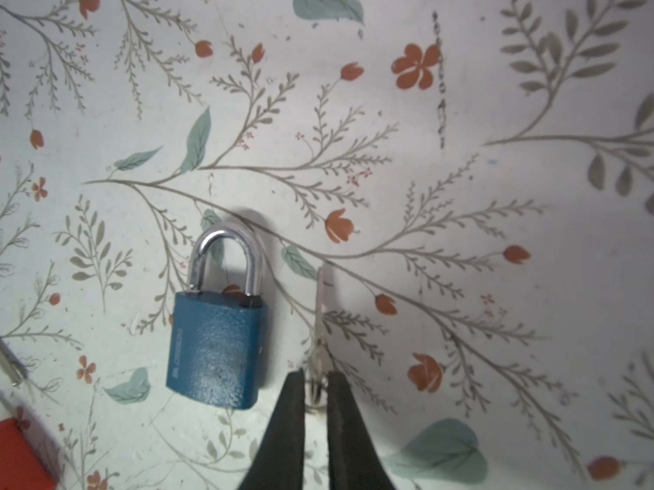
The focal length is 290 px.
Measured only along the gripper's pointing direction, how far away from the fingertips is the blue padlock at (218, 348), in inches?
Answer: ~0.6 inches
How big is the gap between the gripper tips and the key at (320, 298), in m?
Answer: ~0.028 meters
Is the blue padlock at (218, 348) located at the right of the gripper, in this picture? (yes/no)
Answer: no
